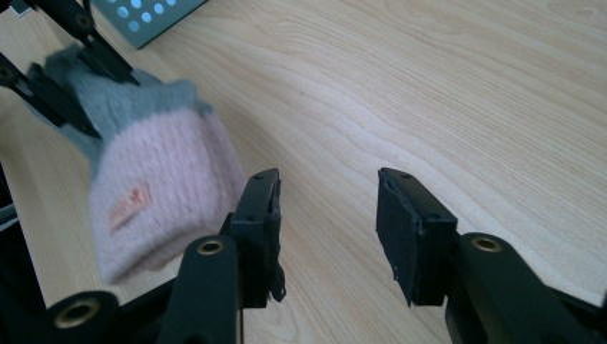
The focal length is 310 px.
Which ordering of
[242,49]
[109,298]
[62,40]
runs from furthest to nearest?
[62,40] > [242,49] > [109,298]

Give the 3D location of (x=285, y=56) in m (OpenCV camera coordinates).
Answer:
(-0.014, -0.101, 0.269)

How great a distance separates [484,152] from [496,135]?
1.5cm

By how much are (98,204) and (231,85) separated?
6.22 inches

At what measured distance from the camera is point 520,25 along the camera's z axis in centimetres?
23.4

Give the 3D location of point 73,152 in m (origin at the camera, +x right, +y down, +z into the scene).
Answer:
(-0.200, -0.018, 0.269)

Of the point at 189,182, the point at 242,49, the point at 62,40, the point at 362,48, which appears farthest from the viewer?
the point at 62,40

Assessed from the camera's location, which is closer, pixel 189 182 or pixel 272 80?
pixel 189 182

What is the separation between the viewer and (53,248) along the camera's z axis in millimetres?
228

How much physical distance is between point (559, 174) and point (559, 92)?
0.202ft

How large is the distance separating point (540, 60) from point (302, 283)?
0.729 ft

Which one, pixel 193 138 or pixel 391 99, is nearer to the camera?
pixel 193 138

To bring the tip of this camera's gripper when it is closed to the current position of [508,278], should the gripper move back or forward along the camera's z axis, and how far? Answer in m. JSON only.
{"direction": "back", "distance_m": 0.053}

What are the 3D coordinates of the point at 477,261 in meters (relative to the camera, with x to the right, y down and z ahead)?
(0.036, 0.018, 0.064)

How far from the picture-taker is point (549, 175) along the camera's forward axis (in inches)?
7.07

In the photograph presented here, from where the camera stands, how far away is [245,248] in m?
0.074

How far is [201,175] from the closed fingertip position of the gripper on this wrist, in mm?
62

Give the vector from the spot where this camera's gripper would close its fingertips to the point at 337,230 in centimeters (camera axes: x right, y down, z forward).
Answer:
(1.2, 2.6, 7.7)

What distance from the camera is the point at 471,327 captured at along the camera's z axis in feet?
0.210

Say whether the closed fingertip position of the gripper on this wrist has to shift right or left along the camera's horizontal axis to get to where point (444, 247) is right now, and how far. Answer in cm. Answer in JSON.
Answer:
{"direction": "right", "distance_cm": 2.4}

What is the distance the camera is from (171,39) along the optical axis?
1.035ft

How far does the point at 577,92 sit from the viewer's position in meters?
0.200

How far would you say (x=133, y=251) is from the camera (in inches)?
5.14

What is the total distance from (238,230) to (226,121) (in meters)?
0.189

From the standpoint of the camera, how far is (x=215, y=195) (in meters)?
0.138

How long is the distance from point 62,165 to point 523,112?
358 millimetres

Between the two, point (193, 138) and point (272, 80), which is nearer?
point (193, 138)
